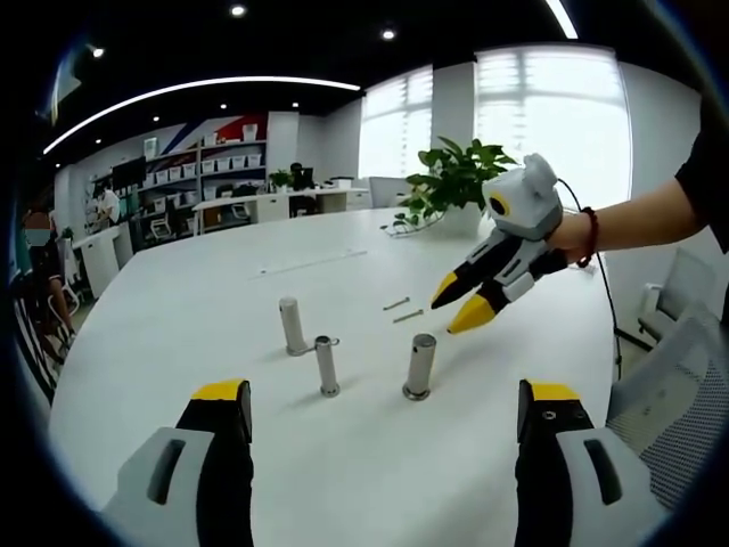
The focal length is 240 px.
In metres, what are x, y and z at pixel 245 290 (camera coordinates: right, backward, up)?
(-0.239, -0.385, -0.023)

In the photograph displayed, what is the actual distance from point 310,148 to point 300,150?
11.27 inches

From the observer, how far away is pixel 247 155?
4259 mm

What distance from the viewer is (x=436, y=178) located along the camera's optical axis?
2.463 feet

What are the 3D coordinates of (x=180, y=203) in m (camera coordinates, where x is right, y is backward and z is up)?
(-4.130, -3.568, 1.537)

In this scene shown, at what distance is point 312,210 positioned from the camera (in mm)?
3982

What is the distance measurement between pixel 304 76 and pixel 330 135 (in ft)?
6.908

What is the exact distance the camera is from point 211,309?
315mm

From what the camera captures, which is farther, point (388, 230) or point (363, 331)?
point (388, 230)

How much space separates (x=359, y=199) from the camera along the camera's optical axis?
3.619 m

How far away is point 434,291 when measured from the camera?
0.413m

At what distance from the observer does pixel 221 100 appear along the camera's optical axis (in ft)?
10.885

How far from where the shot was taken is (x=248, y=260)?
523mm

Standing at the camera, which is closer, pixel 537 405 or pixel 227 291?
pixel 537 405

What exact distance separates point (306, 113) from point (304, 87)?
941mm

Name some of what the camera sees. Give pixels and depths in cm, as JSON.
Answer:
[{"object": "pins", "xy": [326, 364], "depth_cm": 18.7}]

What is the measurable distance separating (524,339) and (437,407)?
0.578 ft

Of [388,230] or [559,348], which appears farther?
[388,230]
